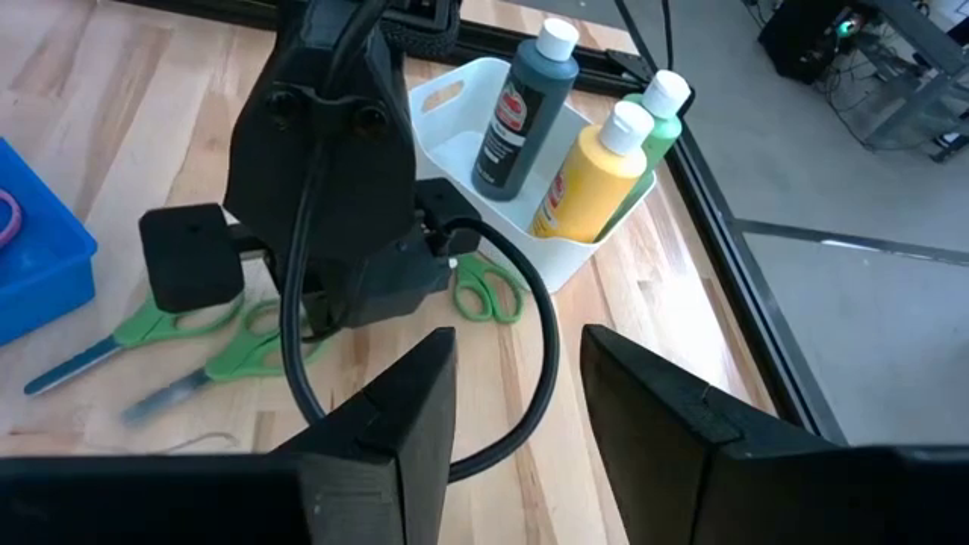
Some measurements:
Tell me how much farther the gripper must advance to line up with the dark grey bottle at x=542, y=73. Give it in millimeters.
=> 289 millimeters.
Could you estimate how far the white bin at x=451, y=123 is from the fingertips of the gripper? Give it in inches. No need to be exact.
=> 16 inches.
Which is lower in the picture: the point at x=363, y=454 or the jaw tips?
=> The point at x=363, y=454.
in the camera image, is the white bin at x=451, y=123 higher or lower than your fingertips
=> Higher.
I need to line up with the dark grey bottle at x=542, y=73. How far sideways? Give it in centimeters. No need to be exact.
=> Right: 3 centimeters.
